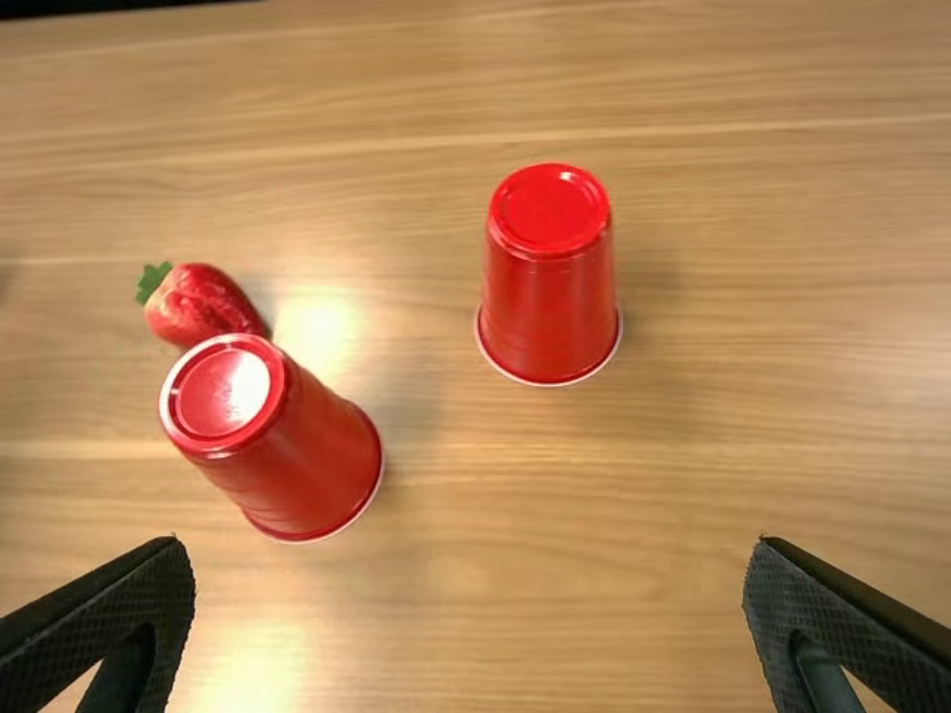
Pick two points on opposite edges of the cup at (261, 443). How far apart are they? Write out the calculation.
True span ≈ 7.0 cm
Edge pixels: (219, 486), (322, 384)
Span in the image = √((322 − 219)² + (486 − 384)²) = 145 px
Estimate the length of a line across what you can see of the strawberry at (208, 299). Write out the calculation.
True span ≈ 6.5 cm
Edge pixels: (145, 309), (244, 295)
Span in the image = √((244 − 145)² + (309 − 295)²) = 100 px
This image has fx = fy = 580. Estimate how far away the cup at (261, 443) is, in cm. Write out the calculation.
Distance = focal length × true span ÷ span in the image = 580 × 7.0 ÷ 145 = 28.0 cm
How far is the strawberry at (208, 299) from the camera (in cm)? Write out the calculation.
Distance = focal length × true span ÷ span in the image = 580 × 6.5 ÷ 100 = 37.7 cm
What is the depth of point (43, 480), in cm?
38.5
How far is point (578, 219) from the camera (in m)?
0.29
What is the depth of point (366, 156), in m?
0.49
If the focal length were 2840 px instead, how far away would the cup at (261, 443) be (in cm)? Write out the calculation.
Distance = focal length × true span ÷ span in the image = 2840 × 7.0 ÷ 145 = 137.1 cm
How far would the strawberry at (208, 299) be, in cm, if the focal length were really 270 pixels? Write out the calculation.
Distance = focal length × true span ÷ span in the image = 270 × 6.5 ÷ 100 = 17.6 cm
